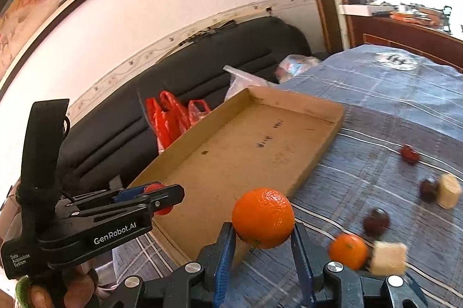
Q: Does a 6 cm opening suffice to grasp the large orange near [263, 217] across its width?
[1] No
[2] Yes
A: [2]
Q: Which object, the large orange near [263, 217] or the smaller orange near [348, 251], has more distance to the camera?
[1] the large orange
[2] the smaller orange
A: [2]
